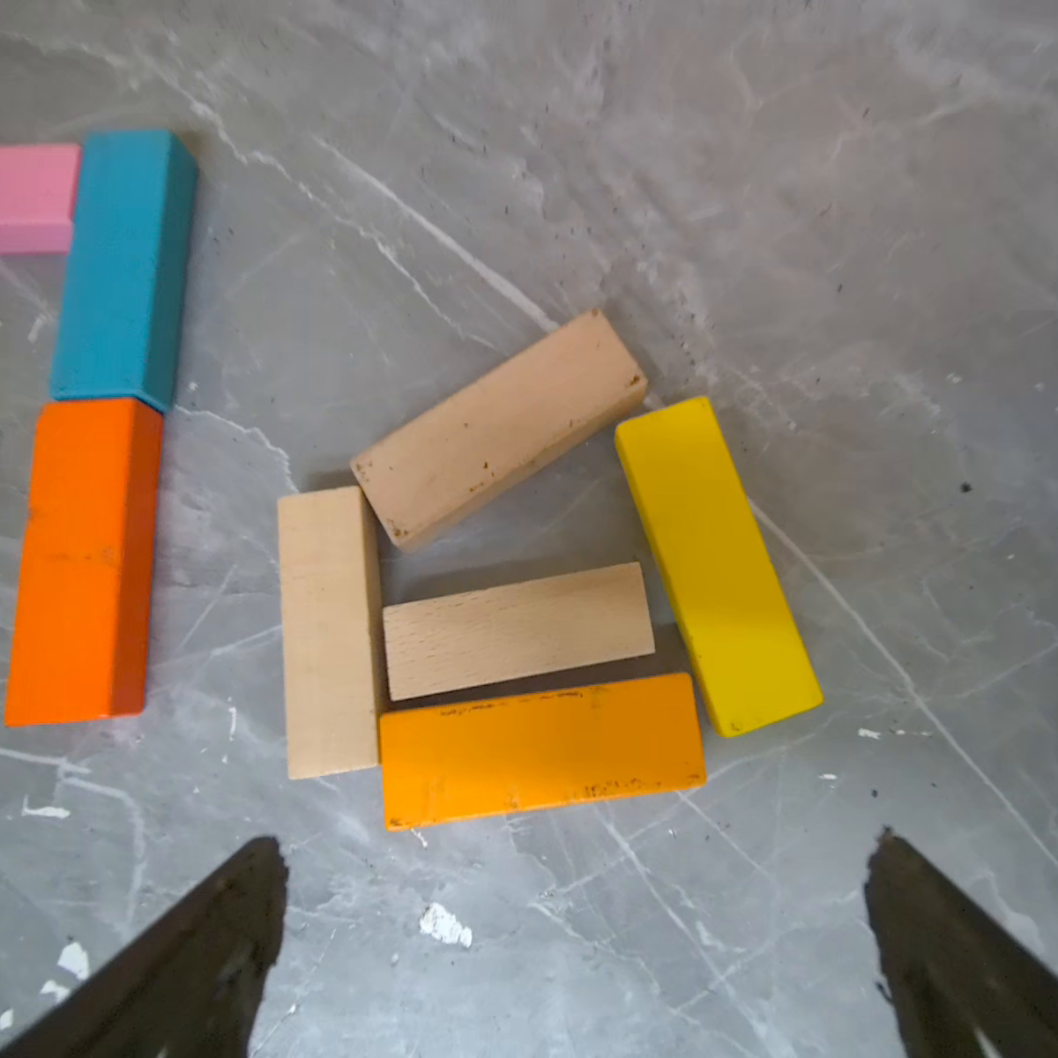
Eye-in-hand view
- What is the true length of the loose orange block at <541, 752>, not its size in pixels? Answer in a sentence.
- The object referred to as the loose orange block at <541, 752> is roughly 3.5in long.
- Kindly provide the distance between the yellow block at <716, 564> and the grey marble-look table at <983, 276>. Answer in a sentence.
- The vector from the yellow block at <716, 564> to the grey marble-look table has a length of 5.9in.
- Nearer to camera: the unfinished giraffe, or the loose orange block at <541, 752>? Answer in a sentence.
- Between the unfinished giraffe and the loose orange block at <541, 752>, the lens is nearest to the loose orange block.
